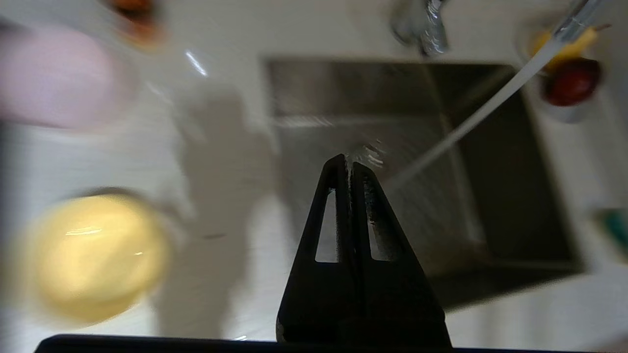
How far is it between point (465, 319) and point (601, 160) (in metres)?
0.440

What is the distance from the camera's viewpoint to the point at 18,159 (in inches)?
14.42

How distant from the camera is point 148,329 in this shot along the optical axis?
0.349m

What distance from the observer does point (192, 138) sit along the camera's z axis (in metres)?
0.429

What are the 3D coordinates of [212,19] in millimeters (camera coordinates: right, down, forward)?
(-161, -252, 498)

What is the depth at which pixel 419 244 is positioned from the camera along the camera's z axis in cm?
72.4

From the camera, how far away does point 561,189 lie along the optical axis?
583 millimetres

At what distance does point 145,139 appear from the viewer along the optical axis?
0.413 m

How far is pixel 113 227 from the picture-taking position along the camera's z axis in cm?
36.7

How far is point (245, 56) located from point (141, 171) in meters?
0.231

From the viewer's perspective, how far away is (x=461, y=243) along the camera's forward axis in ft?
2.461

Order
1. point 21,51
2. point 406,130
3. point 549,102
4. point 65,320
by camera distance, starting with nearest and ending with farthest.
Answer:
point 65,320 < point 21,51 < point 549,102 < point 406,130

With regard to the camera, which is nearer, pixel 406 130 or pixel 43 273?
pixel 43 273

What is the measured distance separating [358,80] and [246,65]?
0.225 m

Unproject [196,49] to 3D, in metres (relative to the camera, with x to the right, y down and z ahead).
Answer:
(-0.178, -0.195, 0.474)

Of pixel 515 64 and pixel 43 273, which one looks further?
pixel 515 64

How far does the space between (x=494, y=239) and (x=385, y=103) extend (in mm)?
396

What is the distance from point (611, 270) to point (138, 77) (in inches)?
31.57

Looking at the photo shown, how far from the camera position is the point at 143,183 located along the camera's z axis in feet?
1.288

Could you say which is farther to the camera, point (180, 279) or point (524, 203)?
point (524, 203)

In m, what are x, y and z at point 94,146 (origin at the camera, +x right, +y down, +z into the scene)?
(-0.274, -0.042, 0.393)

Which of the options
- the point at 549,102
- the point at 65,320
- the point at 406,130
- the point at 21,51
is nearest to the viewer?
the point at 65,320

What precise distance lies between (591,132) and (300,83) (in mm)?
573
